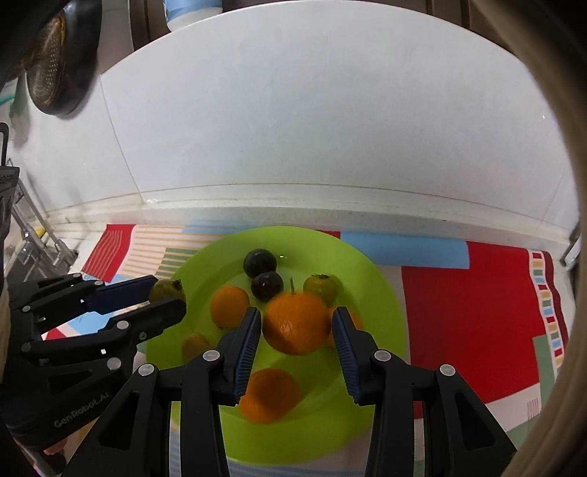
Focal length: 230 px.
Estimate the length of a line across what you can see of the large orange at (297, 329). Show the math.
Actual size ≈ 3.3 cm
Edges: (297, 292), (297, 355)
Apparent size = 355 - 292 = 63 px
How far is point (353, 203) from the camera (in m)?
0.223
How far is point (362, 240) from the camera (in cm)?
23.1
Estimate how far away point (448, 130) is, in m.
0.150
